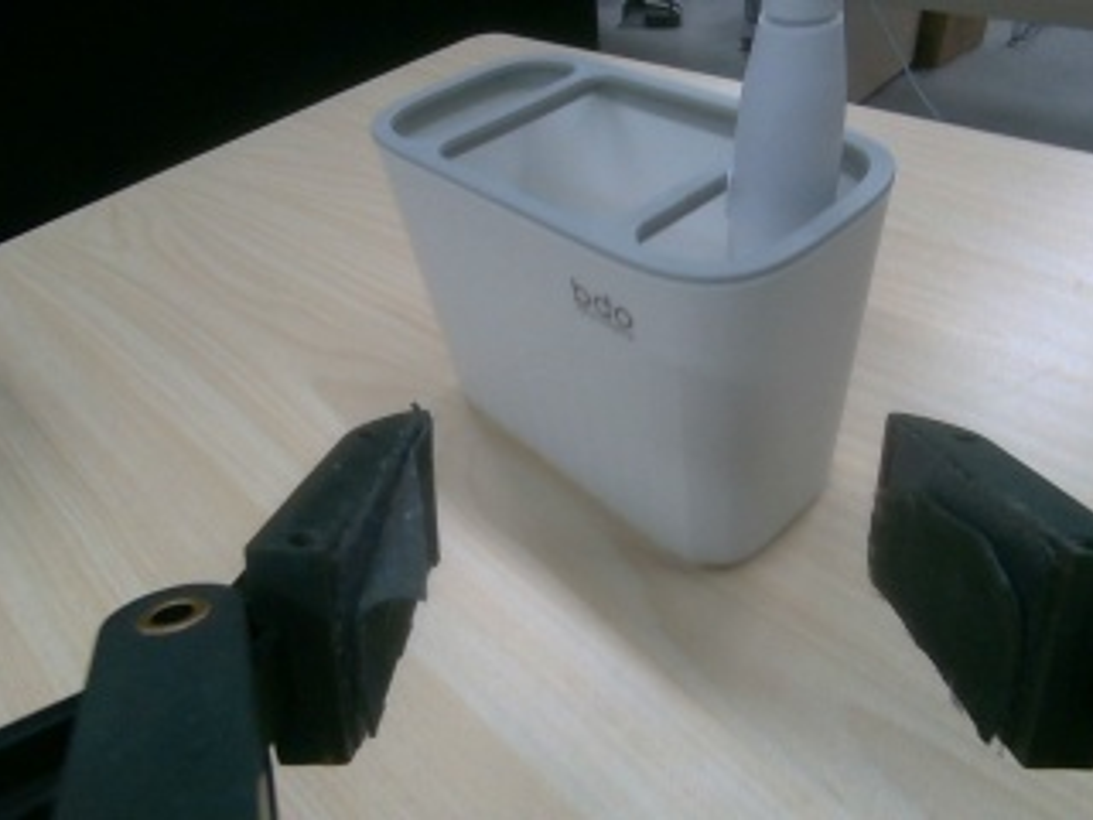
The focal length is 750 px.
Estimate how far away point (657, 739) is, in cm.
19.6
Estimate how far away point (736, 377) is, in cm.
16.9
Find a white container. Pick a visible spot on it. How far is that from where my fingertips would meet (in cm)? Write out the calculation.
Where the fingertips would meet: pixel (644, 453), depth ≈ 11.2 cm
White container: pixel (654, 353), depth ≈ 17.1 cm
Forward = object depth - fingertip depth = 17.1 - 11.2 = 5.9 cm
Right of the fingertips ≈ 0.7 cm
Down from the fingertips ≈ -1.9 cm
Distance = √(forward² + right² + down²) = √(5.9² + 0.7² + (-1.9)²) = 6.2 cm
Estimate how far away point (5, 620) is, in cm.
24.5
